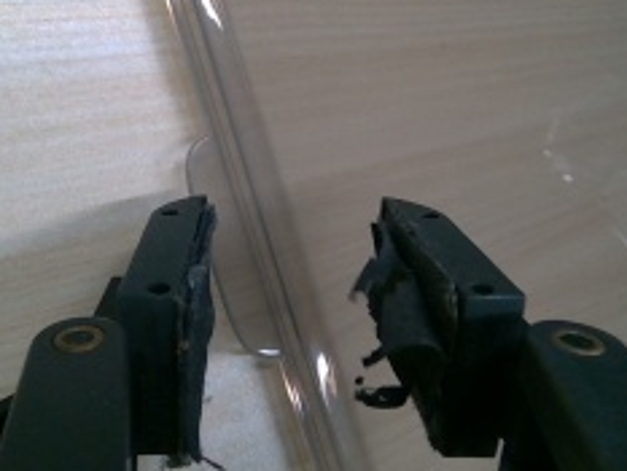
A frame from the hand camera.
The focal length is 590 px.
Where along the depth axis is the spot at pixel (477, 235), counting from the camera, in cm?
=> approximately 15.7 centimetres
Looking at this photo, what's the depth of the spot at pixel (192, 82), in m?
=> approximately 0.115 metres
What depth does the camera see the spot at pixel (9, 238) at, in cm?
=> approximately 9.3 centimetres
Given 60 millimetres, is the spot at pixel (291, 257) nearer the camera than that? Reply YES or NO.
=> NO
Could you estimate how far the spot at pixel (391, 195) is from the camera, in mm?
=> approximately 143 millimetres
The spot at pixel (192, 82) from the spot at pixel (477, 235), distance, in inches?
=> approximately 3.3 inches
